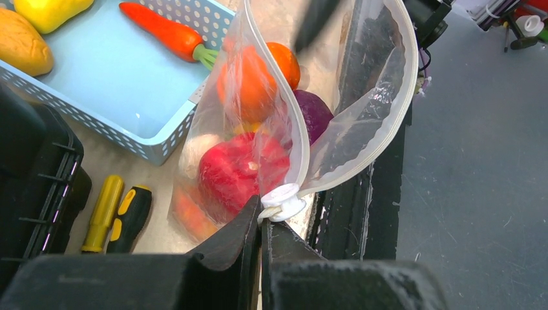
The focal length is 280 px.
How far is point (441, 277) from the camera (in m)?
0.368
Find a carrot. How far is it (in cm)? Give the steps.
Pixel: (179, 38)
Endpoints: (161, 42), (174, 21)
Size in pixels = sqrt((174 - 161)^2 + (42 - 21)^2) = 25 px
Real size ≈ 3.4 cm
Depth = focal length * real size / size in pixels = 280 * 3.4 / 25 = 38.1 cm
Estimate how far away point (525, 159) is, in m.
0.500
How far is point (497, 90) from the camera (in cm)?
56.2
